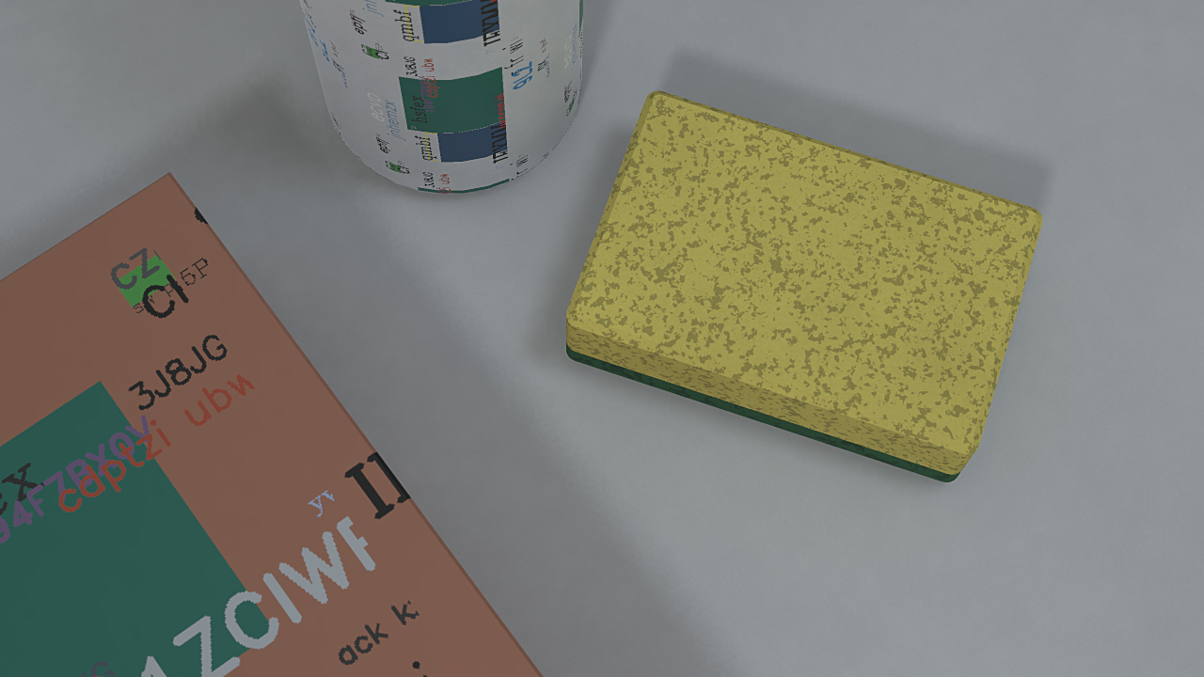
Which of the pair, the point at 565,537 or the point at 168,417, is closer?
the point at 168,417

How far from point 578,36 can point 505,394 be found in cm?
8.8

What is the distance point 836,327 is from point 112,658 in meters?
0.18

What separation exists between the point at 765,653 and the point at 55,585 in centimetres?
16.1

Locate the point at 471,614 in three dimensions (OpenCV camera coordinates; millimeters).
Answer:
(-27, 57, 394)

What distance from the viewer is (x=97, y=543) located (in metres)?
0.40

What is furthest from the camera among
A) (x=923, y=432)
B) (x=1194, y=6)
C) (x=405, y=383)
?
(x=1194, y=6)

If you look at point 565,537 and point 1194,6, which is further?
point 1194,6

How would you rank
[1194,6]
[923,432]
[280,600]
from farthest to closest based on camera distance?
[1194,6], [923,432], [280,600]

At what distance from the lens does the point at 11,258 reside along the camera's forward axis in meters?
0.48

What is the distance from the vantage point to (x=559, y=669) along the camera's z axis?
0.45 meters

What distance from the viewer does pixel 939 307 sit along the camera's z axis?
17.67 inches

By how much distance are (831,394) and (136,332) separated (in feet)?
0.51

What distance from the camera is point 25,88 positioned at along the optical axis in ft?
1.62

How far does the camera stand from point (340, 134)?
1.589 ft

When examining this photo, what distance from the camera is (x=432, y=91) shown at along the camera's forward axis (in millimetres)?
428

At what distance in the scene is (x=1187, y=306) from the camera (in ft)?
1.57

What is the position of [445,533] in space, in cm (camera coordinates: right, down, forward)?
(-3.7, 4.6, 45.6)

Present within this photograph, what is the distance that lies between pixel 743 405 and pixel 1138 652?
109 mm

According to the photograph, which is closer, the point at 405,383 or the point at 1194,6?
the point at 405,383

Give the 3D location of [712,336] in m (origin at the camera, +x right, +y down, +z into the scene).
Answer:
(0.026, -0.001, 0.445)

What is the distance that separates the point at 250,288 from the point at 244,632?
0.07m

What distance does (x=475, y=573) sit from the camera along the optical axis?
1.486ft
